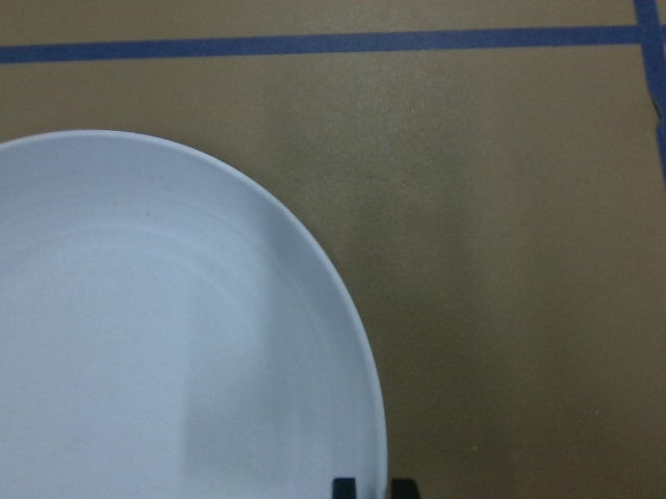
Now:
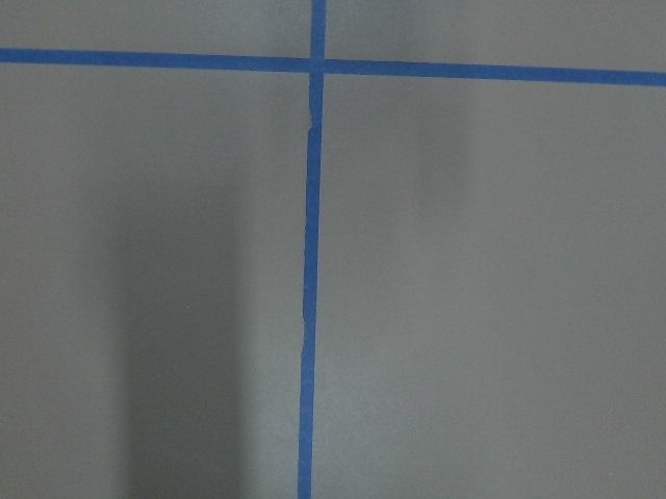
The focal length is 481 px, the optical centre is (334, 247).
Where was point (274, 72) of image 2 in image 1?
[583, 46]
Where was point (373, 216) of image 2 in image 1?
out of view
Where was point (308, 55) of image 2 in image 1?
[634, 21]
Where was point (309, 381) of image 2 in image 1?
out of view
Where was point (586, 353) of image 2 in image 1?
out of view
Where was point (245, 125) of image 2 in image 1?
[546, 122]
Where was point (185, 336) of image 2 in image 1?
out of view
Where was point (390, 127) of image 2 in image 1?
out of view
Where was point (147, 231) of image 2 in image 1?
[390, 299]
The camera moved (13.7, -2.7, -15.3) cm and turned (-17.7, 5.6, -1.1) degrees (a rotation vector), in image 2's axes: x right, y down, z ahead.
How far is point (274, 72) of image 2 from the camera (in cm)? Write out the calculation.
Same point in image 1: (583, 46)
Lens distortion: small
Corrected for the turn = (583, 46) rotated by (17.7, -5.6, 1.1) degrees = (574, -139)
Shift in x = 574 - 274 = 300 px
Pixels from centre = 574 - 334 = 240 px
Depth = (focal length · move right - pixels from centre · move ahead) / shift = (481 · 13.7 - 240 · (-15.3)) / 300 = (6589.7 - (-3672)) / 300 = 10261.7 / 300 = 34.2 cm
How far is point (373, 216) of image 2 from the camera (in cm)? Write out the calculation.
Same point in image 1: out of view, so can't triangulate
Depth ≈ 34.7 cm
